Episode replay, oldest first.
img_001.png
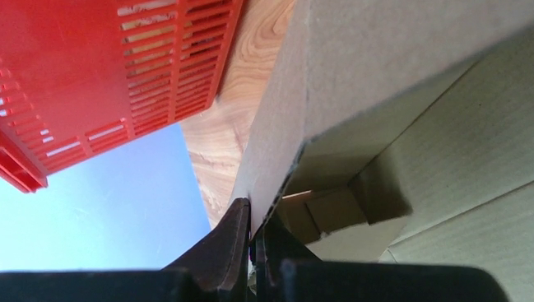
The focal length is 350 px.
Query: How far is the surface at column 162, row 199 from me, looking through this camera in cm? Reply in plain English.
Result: About 76 cm from the camera.
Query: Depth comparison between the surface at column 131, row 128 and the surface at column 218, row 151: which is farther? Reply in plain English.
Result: The surface at column 218, row 151 is more distant.
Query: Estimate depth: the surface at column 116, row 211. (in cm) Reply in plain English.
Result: The depth is 72 cm.
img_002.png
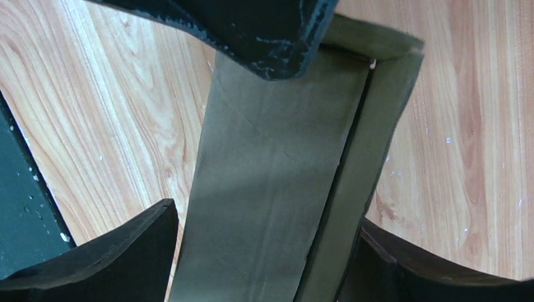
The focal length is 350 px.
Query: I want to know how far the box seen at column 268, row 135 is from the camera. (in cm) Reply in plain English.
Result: Roughly 11 cm from the viewpoint.
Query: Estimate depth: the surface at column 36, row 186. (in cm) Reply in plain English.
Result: About 21 cm.
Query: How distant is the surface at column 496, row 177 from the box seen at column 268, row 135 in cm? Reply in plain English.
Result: I get 20 cm.
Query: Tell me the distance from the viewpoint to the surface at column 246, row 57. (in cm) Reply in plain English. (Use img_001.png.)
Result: Roughly 34 cm from the viewpoint.
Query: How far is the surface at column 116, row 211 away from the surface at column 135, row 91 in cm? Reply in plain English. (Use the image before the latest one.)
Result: Somewhere around 47 cm.
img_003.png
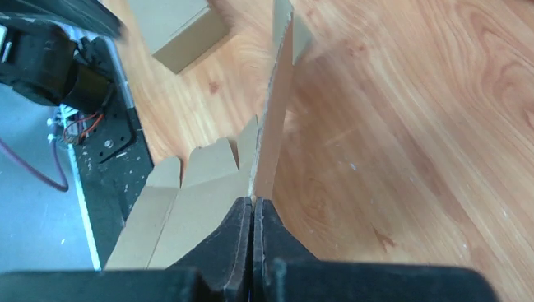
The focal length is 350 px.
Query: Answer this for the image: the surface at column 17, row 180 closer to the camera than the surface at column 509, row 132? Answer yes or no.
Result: no
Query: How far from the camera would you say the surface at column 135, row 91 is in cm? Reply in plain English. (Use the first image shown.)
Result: Close to 33 cm.
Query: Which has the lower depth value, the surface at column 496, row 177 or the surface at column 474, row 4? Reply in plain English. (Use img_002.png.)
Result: The surface at column 474, row 4 is closest.
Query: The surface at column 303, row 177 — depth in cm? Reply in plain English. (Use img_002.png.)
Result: I'd estimate 11 cm.
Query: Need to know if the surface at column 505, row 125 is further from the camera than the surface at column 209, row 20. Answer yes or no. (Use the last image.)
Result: no
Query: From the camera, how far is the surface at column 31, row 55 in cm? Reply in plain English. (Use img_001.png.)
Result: Close to 22 cm.
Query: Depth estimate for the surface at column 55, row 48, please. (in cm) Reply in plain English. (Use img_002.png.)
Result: Roughly 19 cm from the viewpoint.
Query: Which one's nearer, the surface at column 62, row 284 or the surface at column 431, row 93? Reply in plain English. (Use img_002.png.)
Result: Pretty sure it's the surface at column 62, row 284.
